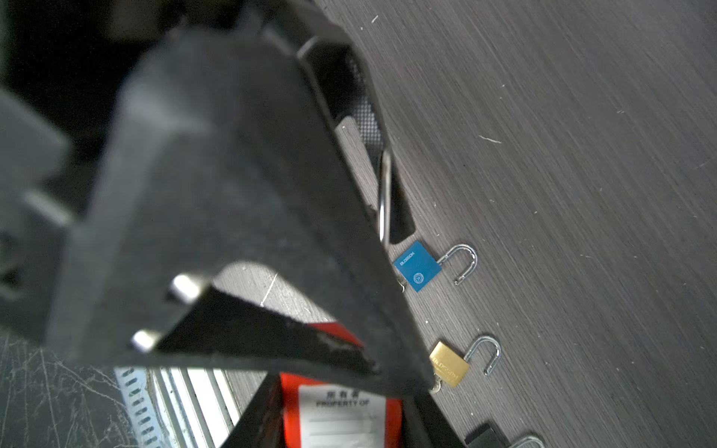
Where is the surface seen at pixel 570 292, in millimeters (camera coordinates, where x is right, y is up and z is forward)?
(224, -59, 246)

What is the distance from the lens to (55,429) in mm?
312

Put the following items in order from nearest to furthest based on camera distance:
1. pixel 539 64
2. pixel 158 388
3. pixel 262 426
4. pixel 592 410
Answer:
1. pixel 262 426
2. pixel 592 410
3. pixel 539 64
4. pixel 158 388

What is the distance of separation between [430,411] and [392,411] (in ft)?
0.05

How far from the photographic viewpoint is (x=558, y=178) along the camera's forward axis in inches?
10.04

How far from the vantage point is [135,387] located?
0.30 metres

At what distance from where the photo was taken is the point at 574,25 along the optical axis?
10.40 inches

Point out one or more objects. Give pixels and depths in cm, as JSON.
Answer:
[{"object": "red padlock", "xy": [290, 404], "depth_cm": 7.7}]

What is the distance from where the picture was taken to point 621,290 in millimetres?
240

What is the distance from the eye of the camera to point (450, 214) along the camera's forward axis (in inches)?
10.52

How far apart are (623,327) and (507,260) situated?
0.11 meters

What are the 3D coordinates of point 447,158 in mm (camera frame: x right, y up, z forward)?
(114, 69, 272)

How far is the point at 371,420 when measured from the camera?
3.06 inches

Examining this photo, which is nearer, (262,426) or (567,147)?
(262,426)

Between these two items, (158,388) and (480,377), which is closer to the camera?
(480,377)

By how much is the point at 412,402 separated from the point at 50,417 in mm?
490

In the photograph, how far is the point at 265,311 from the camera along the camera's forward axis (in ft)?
0.22
